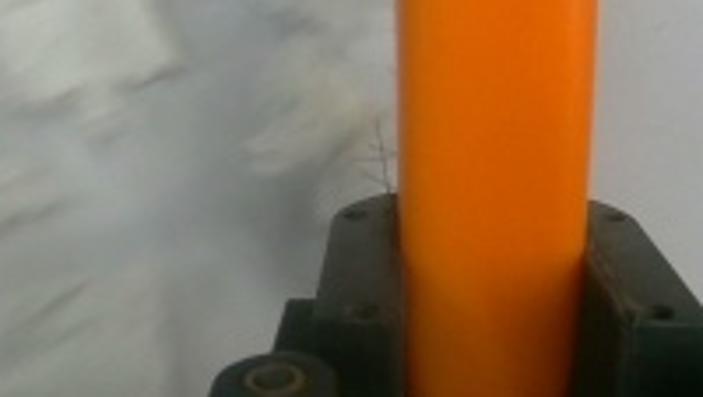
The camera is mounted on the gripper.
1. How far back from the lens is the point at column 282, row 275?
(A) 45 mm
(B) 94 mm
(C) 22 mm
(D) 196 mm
(D)
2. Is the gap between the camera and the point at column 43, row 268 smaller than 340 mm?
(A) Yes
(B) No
(A)
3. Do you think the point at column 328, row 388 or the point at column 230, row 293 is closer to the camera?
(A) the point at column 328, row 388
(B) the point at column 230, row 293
(A)
